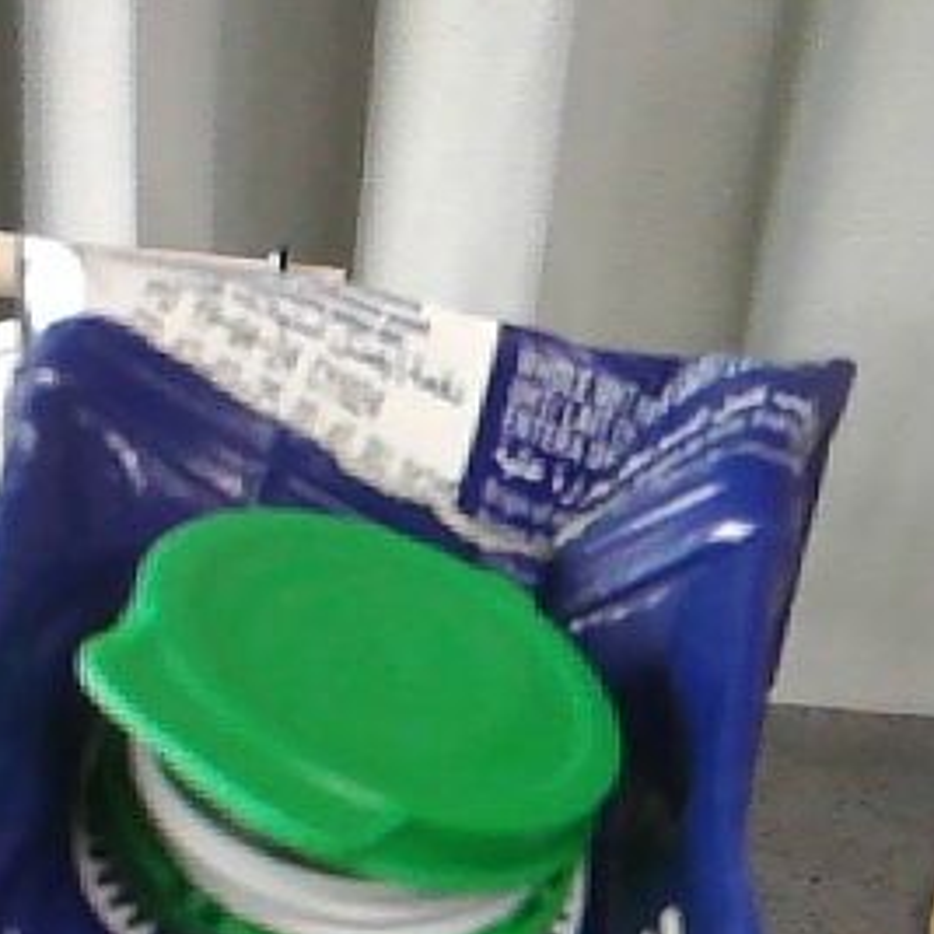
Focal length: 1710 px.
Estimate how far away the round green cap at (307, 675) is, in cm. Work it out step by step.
Actual span ≈ 2.5 cm
Endpoints: (130, 598), (599, 802)
Span in pixels = √((599 − 130)² + (802 − 598)²) = 511 px
Distance = focal length × actual span ÷ span in pixels = 1710 × 2.5 ÷ 511 = 8.4 cm
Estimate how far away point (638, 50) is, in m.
0.51
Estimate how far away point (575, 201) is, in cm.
52.6
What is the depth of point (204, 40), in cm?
50.0
